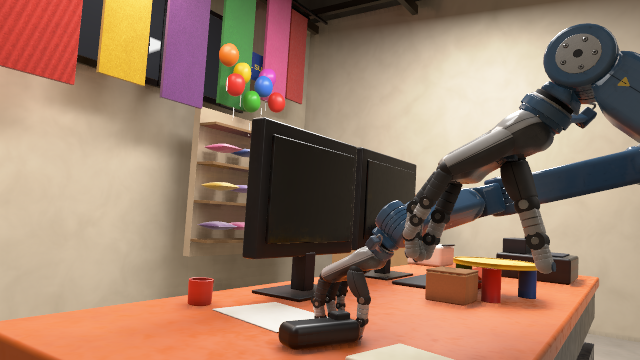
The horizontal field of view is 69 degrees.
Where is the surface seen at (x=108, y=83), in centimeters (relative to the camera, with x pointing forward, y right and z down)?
(477.6, -217.6, -99.3)

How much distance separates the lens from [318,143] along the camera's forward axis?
1642mm

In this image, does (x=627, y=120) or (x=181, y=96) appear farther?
(x=181, y=96)

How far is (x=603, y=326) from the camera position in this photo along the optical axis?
5.09 m

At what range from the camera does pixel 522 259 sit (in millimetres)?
2438

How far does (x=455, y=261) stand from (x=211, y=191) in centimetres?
389.6

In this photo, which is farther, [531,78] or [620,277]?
[531,78]

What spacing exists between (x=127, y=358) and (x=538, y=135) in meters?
0.76

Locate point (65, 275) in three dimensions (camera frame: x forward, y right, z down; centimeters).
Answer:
(443.0, -242.9, 91.1)

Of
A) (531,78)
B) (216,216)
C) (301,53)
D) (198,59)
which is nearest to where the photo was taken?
(198,59)

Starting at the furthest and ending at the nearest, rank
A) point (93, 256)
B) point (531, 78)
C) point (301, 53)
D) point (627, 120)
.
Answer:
1. point (301, 53)
2. point (531, 78)
3. point (93, 256)
4. point (627, 120)

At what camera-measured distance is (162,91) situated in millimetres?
4589

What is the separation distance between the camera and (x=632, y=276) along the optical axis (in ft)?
16.37

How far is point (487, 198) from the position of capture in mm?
1204

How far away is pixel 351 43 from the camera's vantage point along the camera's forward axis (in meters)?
7.28

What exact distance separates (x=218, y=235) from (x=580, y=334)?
4068 millimetres

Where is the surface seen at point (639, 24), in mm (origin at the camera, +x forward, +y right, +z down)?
(5174, 3562, -1734)

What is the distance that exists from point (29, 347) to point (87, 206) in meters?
4.14

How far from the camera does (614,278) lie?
5076mm

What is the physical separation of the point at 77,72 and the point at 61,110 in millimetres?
416

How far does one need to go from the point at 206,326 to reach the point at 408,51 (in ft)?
20.50

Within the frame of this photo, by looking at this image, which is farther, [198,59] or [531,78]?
[531,78]

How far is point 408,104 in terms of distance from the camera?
21.779 feet
